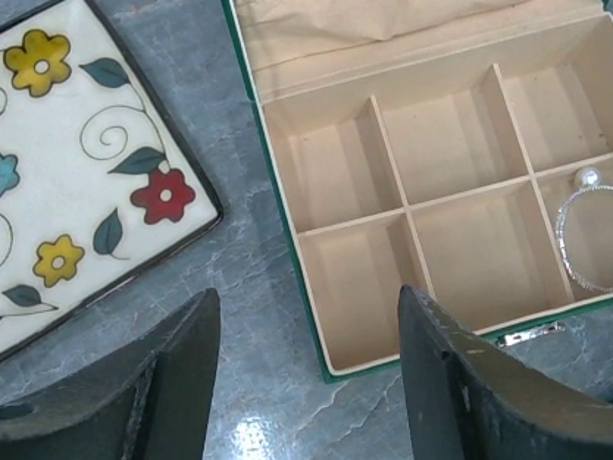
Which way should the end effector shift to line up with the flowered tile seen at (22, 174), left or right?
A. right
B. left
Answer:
B
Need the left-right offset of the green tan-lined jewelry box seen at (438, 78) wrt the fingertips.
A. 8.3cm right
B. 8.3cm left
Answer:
A
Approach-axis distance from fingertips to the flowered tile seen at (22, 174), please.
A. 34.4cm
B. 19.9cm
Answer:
B
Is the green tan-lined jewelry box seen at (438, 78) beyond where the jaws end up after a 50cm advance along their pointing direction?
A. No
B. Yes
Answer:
A
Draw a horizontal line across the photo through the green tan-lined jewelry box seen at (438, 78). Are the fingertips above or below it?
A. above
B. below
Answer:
B
